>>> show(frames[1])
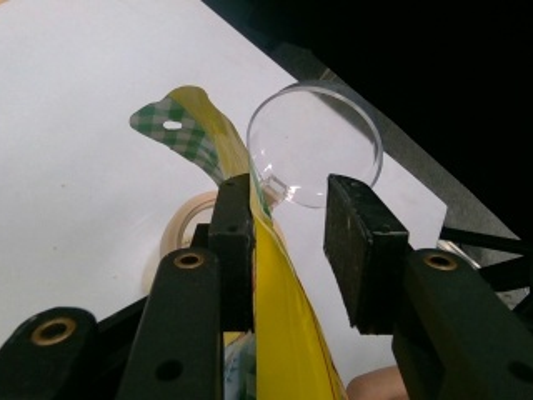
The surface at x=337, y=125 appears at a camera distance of twenty centimetres.
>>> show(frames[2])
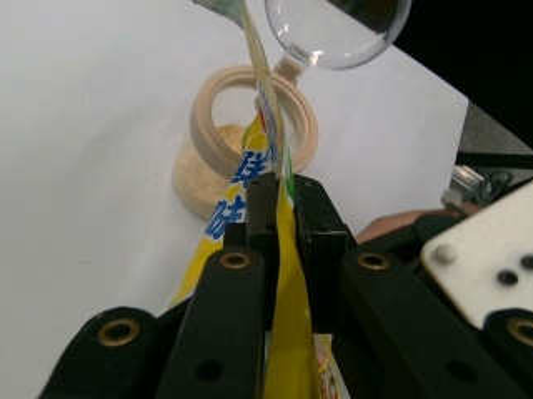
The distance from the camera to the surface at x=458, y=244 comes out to ten centimetres.
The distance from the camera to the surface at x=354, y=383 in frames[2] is seven centimetres.
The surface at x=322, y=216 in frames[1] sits thirty-eight centimetres from the camera.
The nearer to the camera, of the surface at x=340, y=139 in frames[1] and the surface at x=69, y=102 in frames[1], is the surface at x=340, y=139 in frames[1].
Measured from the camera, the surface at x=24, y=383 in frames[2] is twenty centimetres away.
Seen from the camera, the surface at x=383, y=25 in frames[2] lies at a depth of twenty-one centimetres.
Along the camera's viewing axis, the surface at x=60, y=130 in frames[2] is twenty-six centimetres out.
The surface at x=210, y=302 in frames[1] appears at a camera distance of six centimetres.
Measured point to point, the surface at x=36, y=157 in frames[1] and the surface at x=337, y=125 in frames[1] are twenty-four centimetres apart.
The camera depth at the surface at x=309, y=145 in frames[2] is twenty-three centimetres.
